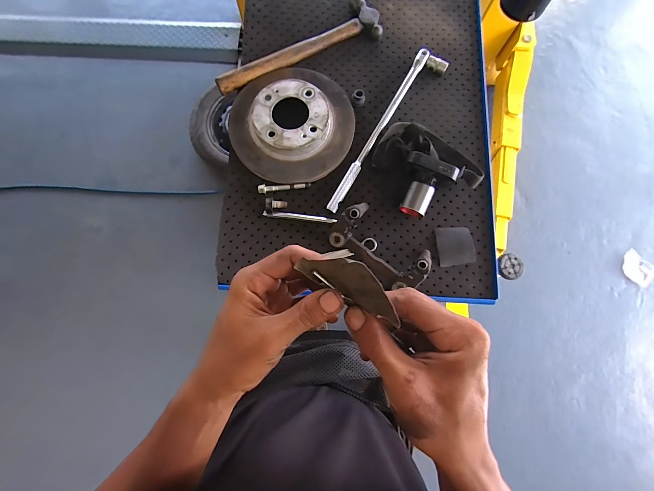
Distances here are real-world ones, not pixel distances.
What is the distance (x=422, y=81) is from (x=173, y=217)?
143.4 centimetres

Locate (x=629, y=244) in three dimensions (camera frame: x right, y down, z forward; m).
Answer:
(1.522, -0.006, 1.490)

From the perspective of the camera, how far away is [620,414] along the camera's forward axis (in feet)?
4.648

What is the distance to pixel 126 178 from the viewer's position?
175.8 cm

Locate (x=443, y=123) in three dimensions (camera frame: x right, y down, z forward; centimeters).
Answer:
(22.2, -23.2, 56.3)

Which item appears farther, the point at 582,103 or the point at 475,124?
the point at 582,103

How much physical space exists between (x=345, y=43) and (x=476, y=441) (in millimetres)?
668

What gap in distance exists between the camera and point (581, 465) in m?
1.329

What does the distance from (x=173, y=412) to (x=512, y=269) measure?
1.388 metres

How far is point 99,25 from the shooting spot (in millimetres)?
1886

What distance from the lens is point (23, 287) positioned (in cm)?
151.2

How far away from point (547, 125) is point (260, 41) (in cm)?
174.8

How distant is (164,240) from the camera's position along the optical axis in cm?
163.9

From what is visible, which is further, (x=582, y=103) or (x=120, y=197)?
(x=582, y=103)

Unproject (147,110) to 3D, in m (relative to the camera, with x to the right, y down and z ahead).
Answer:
(-1.011, -0.759, 1.662)

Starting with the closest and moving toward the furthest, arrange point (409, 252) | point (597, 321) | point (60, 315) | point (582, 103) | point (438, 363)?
point (438, 363), point (409, 252), point (597, 321), point (60, 315), point (582, 103)

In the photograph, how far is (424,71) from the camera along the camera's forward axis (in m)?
0.569

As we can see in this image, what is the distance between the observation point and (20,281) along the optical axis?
149.3cm

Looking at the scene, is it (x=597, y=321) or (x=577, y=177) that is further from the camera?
(x=577, y=177)

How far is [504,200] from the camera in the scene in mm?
1464

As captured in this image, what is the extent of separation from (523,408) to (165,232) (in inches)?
78.94

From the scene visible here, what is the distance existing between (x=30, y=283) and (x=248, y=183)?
1.712 metres

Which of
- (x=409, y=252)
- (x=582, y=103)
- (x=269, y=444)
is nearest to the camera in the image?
(x=269, y=444)
